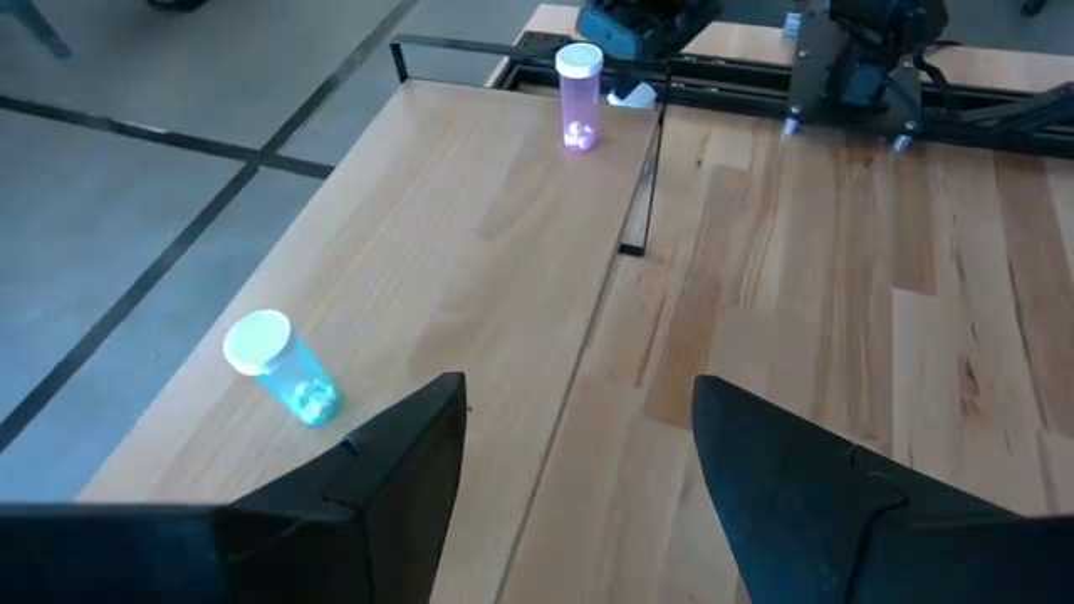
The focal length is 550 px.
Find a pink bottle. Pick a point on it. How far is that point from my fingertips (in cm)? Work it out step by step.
Where the fingertips would meet: pixel (591, 402), depth ≈ 11.0 cm
Pink bottle: pixel (579, 57), depth ≈ 32.0 cm
Forward = object depth − fingertip depth = 32.0 − 11.0 = 21.0 cm
Right of the fingertips ≈ 1.3 cm
Down from the fingertips ≈ -16.6 cm
Straight-line distance = √(forward² + right² + down²) = √(21.0² + 1.3² + (-16.6)²) = 26.8 cm
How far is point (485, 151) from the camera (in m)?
0.358
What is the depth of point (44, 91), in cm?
226.2
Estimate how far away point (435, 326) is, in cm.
28.2
